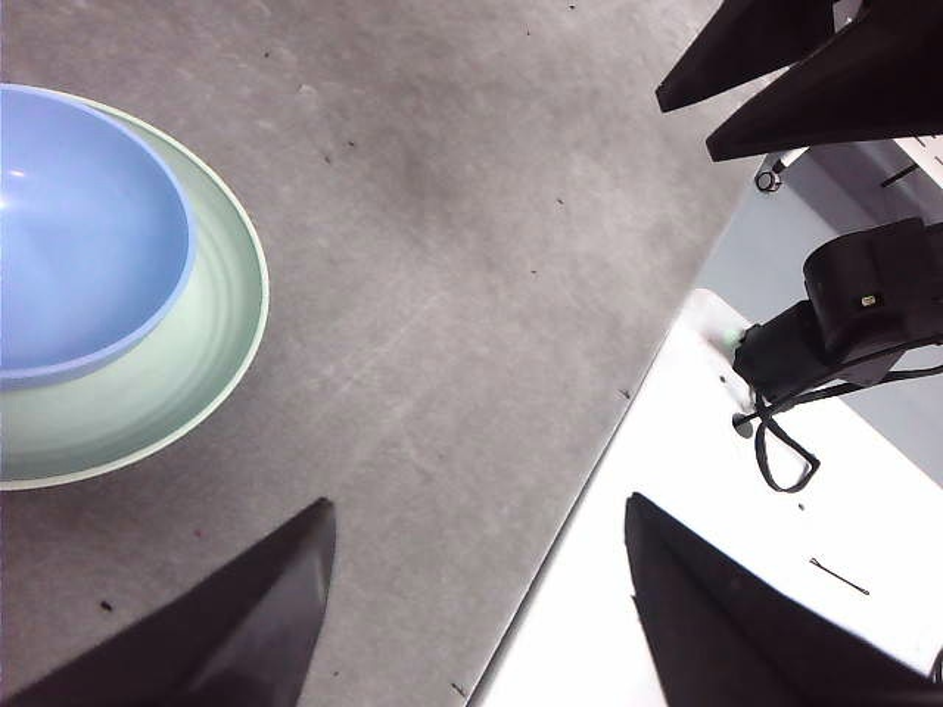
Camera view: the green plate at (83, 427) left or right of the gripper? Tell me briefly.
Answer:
The green plate? left.
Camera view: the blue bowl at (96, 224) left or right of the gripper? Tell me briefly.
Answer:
The blue bowl? left.
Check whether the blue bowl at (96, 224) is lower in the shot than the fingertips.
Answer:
No.
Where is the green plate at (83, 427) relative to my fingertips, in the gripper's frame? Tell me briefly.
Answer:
The gripper should go 16.6cm left, 5.5cm down and 14.4cm forward.
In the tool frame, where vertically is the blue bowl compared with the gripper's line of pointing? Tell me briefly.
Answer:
You need 1.9cm up.
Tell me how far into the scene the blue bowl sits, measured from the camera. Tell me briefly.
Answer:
30.4cm from the camera.
